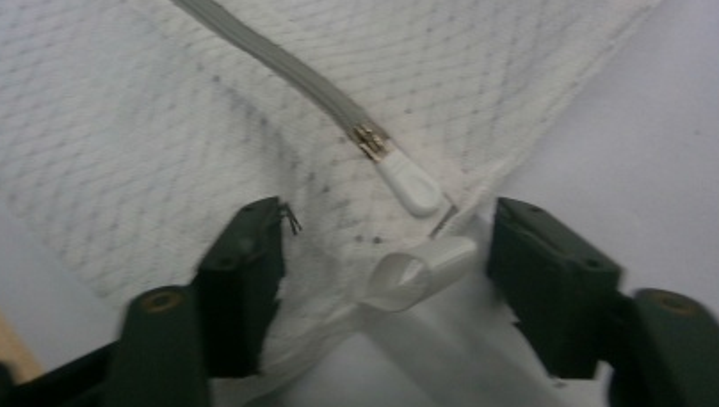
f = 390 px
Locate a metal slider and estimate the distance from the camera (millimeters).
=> x=371, y=141, 104mm
